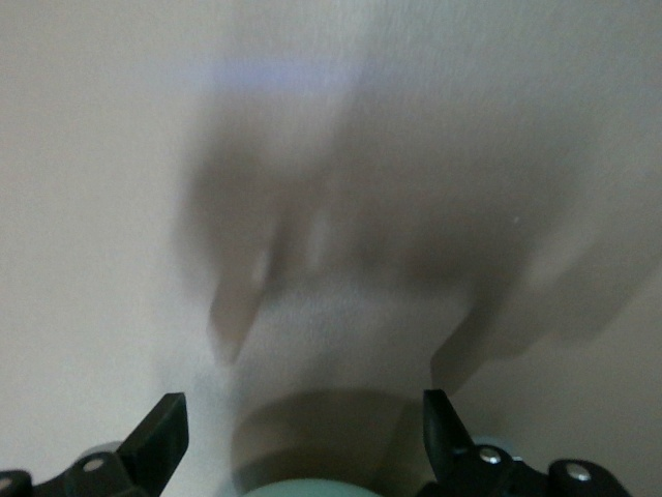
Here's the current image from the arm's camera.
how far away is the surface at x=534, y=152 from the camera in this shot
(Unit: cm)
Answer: Its depth is about 11.7 centimeters.
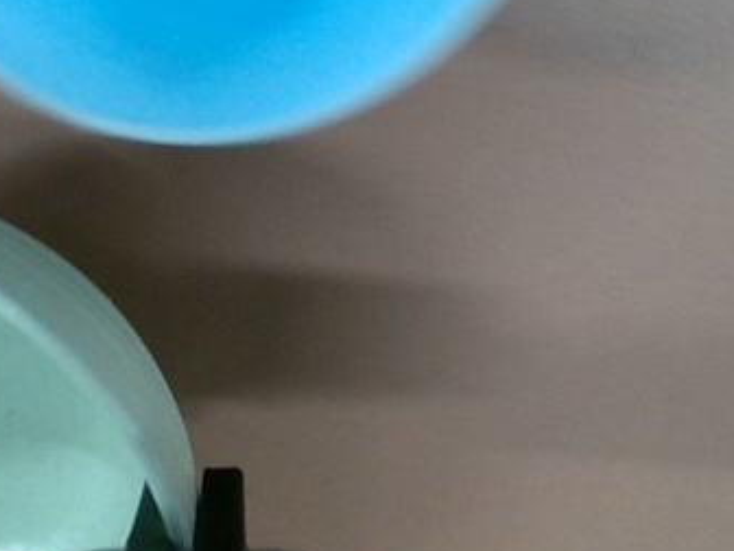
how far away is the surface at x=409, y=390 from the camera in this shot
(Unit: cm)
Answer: Its depth is about 20.2 centimeters.
